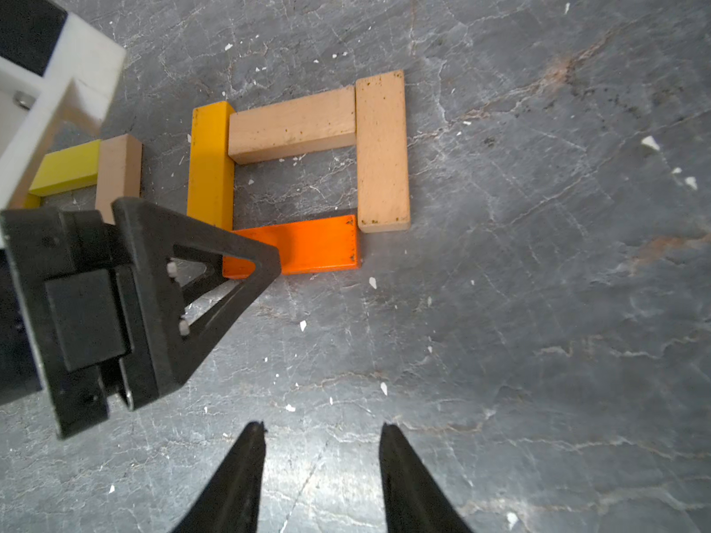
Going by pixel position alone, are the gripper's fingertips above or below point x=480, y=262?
The gripper's fingertips appear below point x=480, y=262 in the photo.

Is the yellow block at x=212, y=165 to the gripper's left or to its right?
Left, I think.

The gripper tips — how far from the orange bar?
I'd put it at 105 millimeters.

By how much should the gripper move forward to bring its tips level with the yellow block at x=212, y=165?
154 millimeters more.

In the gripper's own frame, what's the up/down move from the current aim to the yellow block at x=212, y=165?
About 54 millimeters up.

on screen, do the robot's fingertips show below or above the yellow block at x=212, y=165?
The robot's fingertips appear below the yellow block at x=212, y=165 in the camera image.

